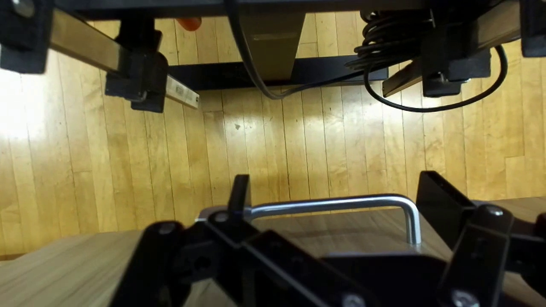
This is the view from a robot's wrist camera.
The estimated depth of the point at (x=308, y=182) from the camera is 0.897 m.
Going straight from the point at (x=1, y=255) to the point at (x=308, y=182) covers 0.920 m.
The point at (x=262, y=128) lies at a distance from the point at (x=240, y=198) of about 0.769 m.
